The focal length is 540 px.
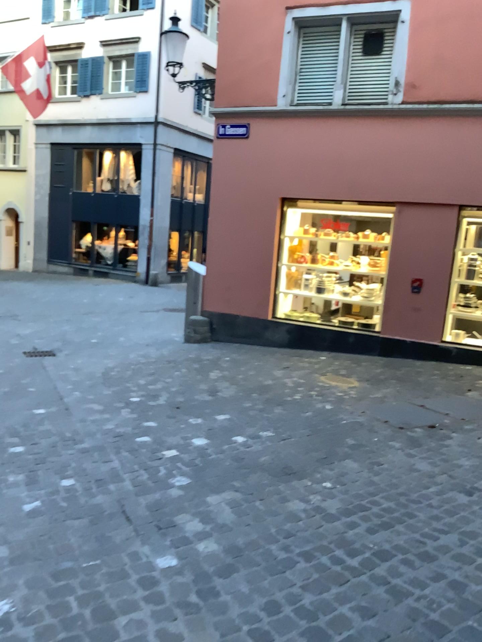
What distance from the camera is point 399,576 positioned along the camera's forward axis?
7.34 feet

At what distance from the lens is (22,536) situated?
2.46 meters

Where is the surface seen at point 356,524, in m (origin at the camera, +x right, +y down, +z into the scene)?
(0.58, 1.05, 2.69)

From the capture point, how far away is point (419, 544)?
8.23 ft

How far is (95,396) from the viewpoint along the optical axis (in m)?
4.98

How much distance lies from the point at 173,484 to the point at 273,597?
1.19m

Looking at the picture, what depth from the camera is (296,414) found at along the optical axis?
453 cm

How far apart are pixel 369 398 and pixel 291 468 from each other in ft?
5.72

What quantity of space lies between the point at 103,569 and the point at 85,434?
1.82 meters

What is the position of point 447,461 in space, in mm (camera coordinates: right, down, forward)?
(1352, 965, 3520)

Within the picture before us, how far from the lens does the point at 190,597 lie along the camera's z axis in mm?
2062

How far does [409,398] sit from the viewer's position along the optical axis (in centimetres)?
487

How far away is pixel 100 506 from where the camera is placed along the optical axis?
9.22 ft

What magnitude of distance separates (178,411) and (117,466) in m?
1.27

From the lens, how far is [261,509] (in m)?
2.84

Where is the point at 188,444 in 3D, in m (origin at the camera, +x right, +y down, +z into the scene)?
(-0.36, 0.92, 3.80)

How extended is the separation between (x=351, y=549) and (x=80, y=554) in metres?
1.20
